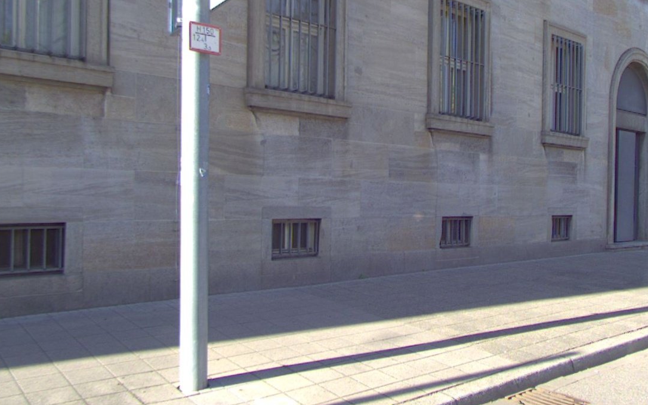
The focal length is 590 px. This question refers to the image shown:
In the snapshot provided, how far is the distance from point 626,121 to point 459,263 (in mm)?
7123

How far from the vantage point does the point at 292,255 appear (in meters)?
8.25

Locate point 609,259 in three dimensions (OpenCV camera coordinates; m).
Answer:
(5.72, 1.09, 11.48)

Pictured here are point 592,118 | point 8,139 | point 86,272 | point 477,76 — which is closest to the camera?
point 8,139

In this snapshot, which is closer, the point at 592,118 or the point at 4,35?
the point at 4,35

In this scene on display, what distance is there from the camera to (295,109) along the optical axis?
26.4 feet

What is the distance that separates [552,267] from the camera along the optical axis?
10.3 m

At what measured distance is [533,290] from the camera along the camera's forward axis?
801 centimetres

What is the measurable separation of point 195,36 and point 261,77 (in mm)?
3569

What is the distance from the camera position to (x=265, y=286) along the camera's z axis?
7.89 metres

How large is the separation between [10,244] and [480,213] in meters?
7.34

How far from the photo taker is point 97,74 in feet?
21.5

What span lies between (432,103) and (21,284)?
6.38 m

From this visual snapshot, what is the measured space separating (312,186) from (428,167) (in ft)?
7.65

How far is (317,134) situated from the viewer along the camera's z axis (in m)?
8.38

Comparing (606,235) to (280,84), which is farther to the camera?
(606,235)

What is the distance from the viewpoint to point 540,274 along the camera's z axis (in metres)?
9.48

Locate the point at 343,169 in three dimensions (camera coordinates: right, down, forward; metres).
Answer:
(0.29, -0.46, 8.65)

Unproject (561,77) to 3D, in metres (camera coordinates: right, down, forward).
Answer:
(5.29, -2.68, 12.78)

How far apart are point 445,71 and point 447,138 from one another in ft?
3.55

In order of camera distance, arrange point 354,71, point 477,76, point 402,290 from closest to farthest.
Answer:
point 402,290 → point 354,71 → point 477,76

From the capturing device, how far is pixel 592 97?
502 inches

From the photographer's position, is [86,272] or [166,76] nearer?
[86,272]
